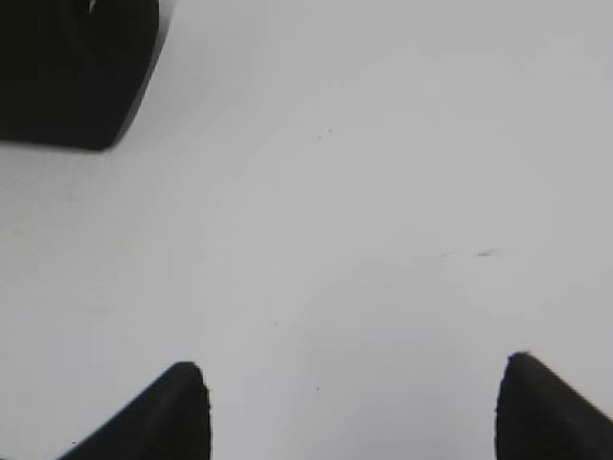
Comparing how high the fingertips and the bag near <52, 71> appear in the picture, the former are lower.
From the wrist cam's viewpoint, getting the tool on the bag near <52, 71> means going up.
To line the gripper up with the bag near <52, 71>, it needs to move 0.192 m left.
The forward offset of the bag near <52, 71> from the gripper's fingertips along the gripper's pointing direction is 0.332 m.
